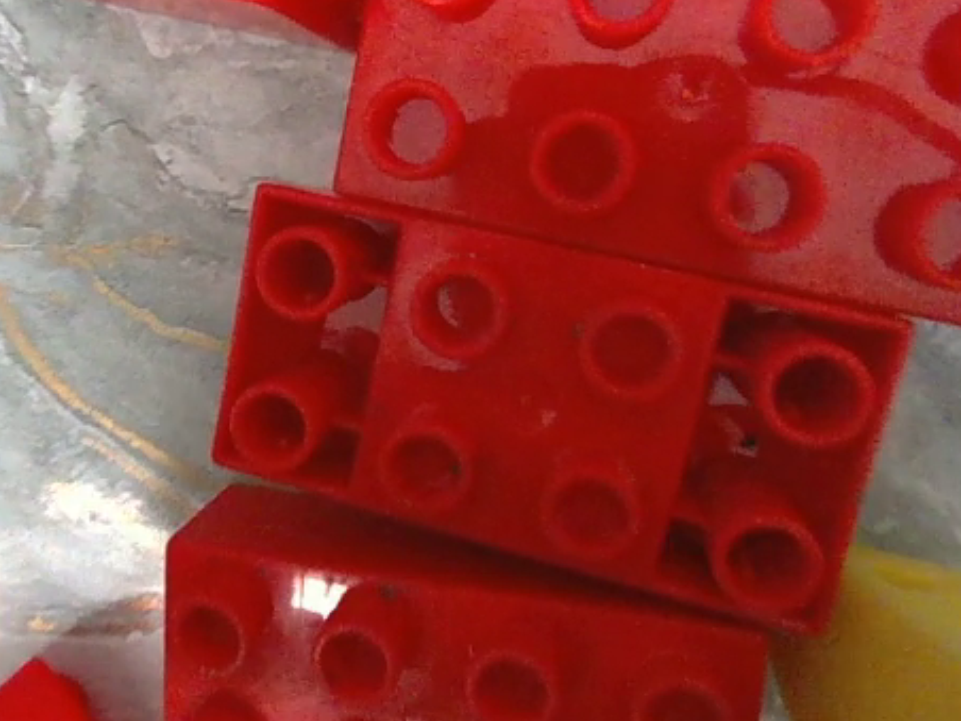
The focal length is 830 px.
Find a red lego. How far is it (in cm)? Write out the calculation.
Location: (347, 643)
Edge pixels: (166, 633), (760, 633)
Size in pixels = 760 − 166 = 594 px
True size ≈ 6.1 cm
Depth = focal length × true size ÷ size in pixels = 830 × 6.1 ÷ 594 = 8.5 cm
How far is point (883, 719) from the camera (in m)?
0.074
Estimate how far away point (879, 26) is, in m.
0.070
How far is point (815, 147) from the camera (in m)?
0.073
